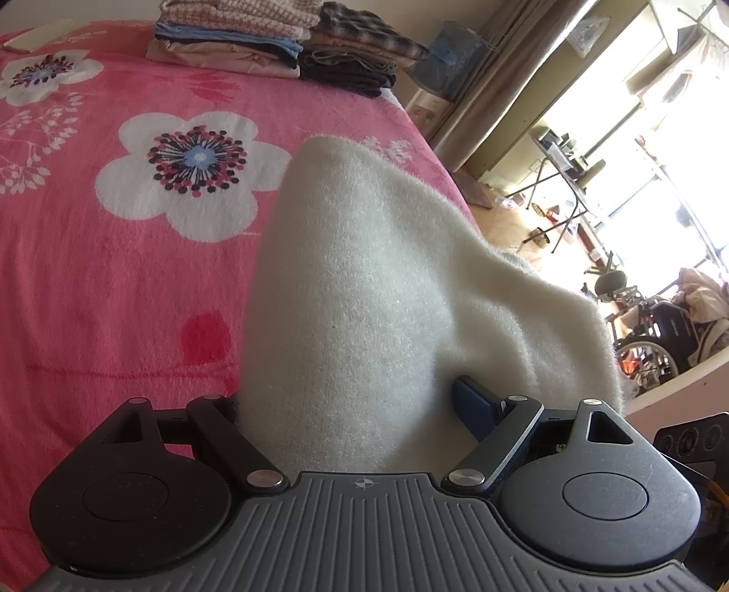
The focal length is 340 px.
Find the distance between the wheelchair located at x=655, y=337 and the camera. Depth: 123 centimeters.
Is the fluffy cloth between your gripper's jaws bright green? No, it's off-white.
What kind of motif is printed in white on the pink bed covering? Flowers
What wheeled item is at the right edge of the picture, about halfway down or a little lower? Wheelchair
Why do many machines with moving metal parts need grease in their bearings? Grease reduces friction and wear between the moving parts.
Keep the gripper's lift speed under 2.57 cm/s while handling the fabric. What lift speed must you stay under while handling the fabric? 2.57 cm/s
